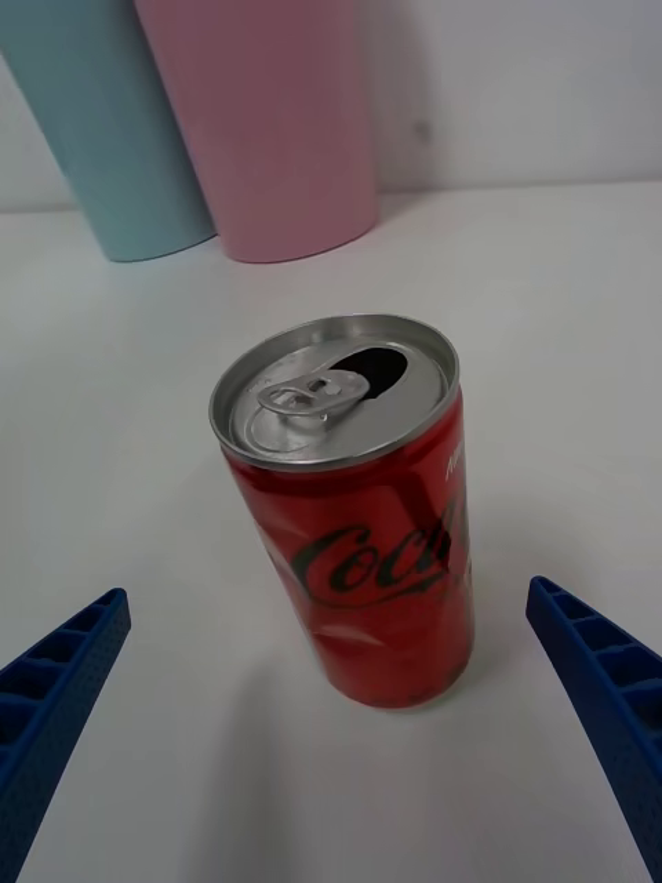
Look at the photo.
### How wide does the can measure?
approximately 4.9 cm

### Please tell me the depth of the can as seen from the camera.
approximately 11.0 cm

